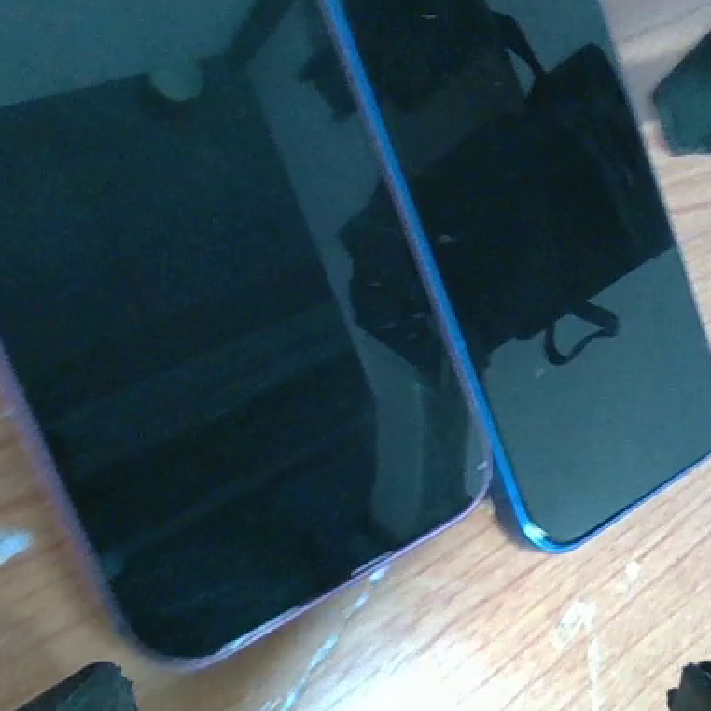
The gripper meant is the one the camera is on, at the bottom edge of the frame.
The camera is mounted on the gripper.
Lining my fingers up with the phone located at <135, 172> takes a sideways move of 3.9 cm left.
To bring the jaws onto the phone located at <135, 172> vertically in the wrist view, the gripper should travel 6.3 cm up.
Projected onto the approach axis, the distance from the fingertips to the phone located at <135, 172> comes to 3.9 cm.
